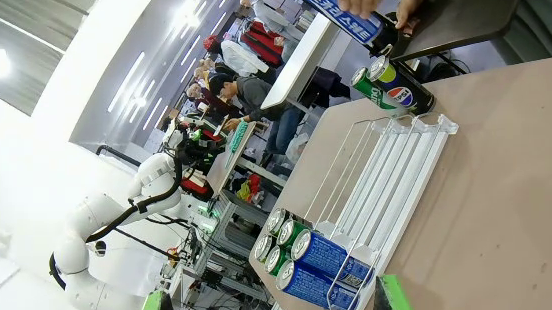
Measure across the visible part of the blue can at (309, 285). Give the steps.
Real size ≈ 13.4 cm
Edge pixels: (279, 272), (354, 306)
Apparent size = √((354 - 279)² + (306 - 272)²) = 82 px
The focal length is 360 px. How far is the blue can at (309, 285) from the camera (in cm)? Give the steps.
Distance from the camera = focal length × real size / apparent size = 360 × 13.4 / 82 = 58.8 cm
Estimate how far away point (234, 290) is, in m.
3.171
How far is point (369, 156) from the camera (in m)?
0.800
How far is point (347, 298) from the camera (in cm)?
56.5
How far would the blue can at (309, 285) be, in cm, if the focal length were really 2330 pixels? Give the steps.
Distance from the camera = focal length × real size / apparent size = 2330 × 13.4 / 82 = 380.8 cm
